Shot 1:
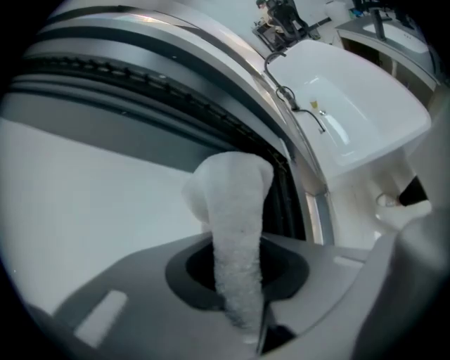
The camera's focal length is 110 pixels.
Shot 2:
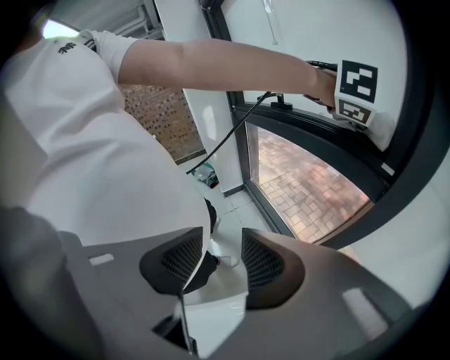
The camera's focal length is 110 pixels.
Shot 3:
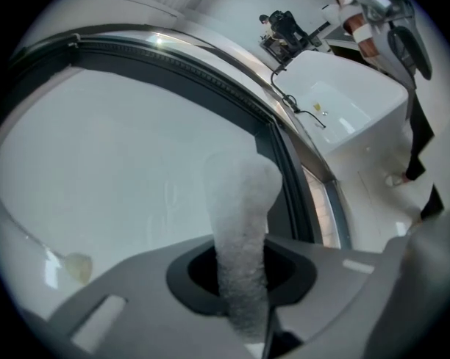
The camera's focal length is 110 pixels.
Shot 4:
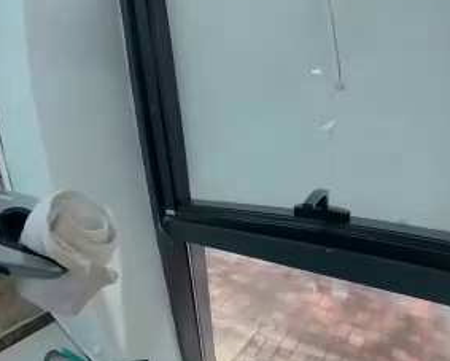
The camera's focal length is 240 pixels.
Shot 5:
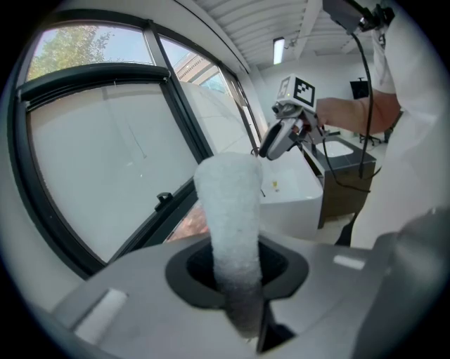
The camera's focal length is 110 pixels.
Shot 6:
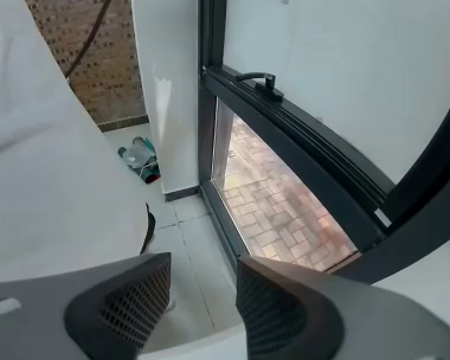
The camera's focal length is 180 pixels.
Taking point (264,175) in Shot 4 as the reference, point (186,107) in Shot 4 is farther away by 8cm.
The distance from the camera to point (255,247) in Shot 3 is 7cm.
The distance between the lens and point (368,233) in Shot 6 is 26cm.
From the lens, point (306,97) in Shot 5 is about 16cm away.
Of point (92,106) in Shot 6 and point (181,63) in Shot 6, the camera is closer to point (181,63) in Shot 6.
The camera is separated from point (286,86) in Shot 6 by 40cm.
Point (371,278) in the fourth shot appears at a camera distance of 36cm.
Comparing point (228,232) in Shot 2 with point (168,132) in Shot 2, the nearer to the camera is point (228,232) in Shot 2.
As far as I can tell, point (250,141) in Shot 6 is 191cm from the camera.
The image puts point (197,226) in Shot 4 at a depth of 56cm.
